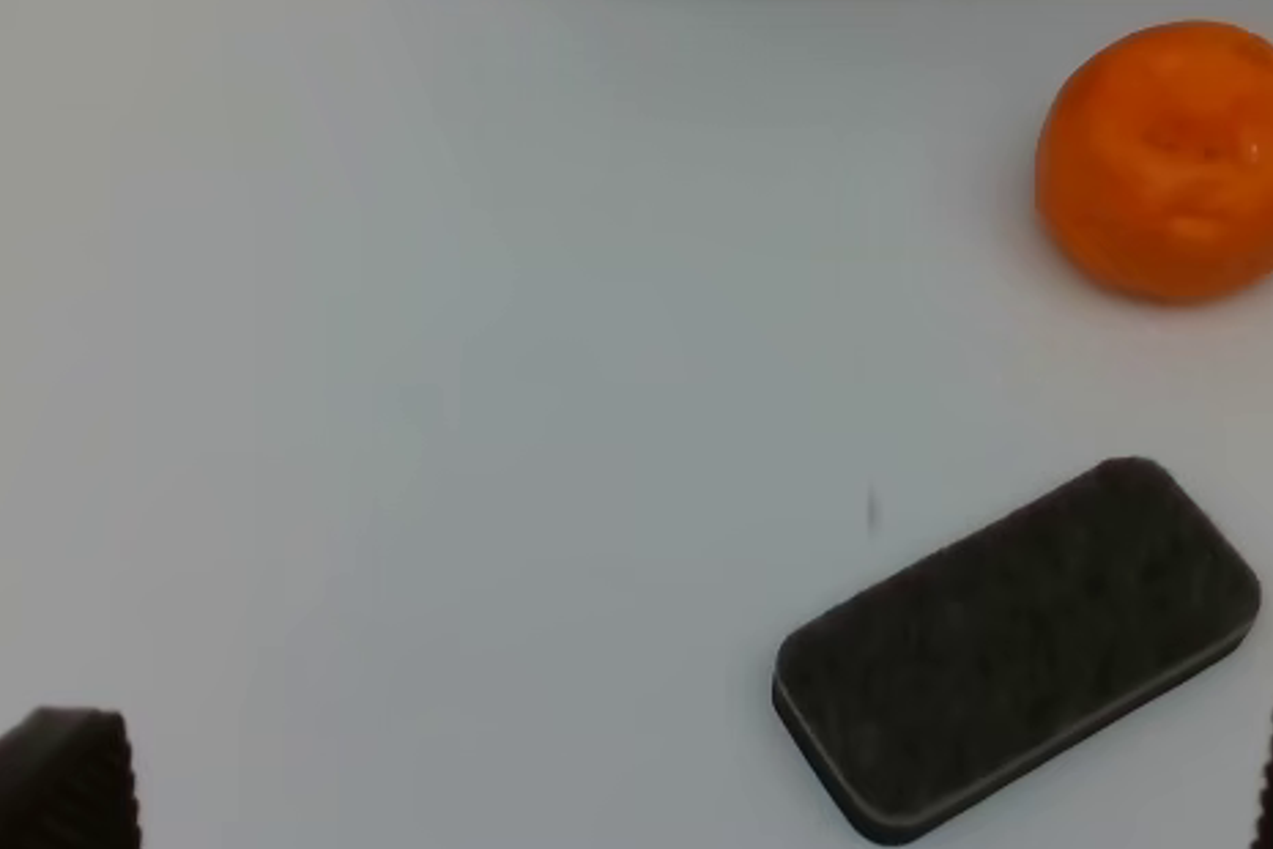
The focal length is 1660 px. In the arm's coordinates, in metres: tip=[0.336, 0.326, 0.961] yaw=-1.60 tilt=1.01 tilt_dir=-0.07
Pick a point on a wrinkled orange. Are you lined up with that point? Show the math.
Wrinkled orange: at (1184, 162)
Where the gripper would land, going straight down: below the picture
Offset right in the picture ≈ 0.143 m
Offset up in the picture ≈ 0.230 m
Picture right, in the arm's axes = (cos(yaw), sin(yaw)) = (cos(-1.60), sin(-1.60)) = (-0.029, -1.000)
Picture up, in the arm's axes = (-sin(yaw), cos(yaw)) = (1.000, -0.029)
Move = offset right × picture right + offset up × picture up = 0.143 × (-0.029, -1.000) + 0.230 × (1.000, -0.029) = (0.226, -0.150) m
Target = tip + move = (0.336, 0.326) + (0.226, -0.150) = (0.562, 0.176) m
Length of the move = √(0.226² + (-0.150)²) = 0.271 m
Lined up (within 0.02 m)? 0.271 ≥ 0.02, so no
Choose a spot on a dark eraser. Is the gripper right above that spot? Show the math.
Dark eraser: at (1019, 642)
Where the gripper would land, going straight down: below the picture
Offset right in the picture ≈ 0.095 m
Offset up in the picture ≈ 0.114 m
Picture right, in the arm's axes = (cos(yaw), sin(yaw)) = (cos(-1.60), sin(-1.60)) = (-0.029, -1.000)
Picture up, in the arm's axes = (-sin(yaw), cos(yaw)) = (1.000, -0.029)
Move = offset right × picture right + offset up × picture up = 0.095 × (-0.029, -1.000) + 0.114 × (1.000, -0.029) = (0.111, -0.098) m
Target = tip + move = (0.336, 0.326) + (0.111, -0.098) = (0.447, 0.228) m
Length of the move = √(0.111² + (-0.098)²) = 0.148 m
Lined up (within 0.02 m)? 0.148 ≥ 0.02, so no
